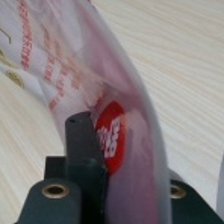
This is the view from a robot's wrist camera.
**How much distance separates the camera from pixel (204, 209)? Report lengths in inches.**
2.7

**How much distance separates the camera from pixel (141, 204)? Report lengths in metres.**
0.066

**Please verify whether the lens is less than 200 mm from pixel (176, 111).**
Nope

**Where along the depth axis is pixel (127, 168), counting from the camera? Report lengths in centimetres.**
7.3

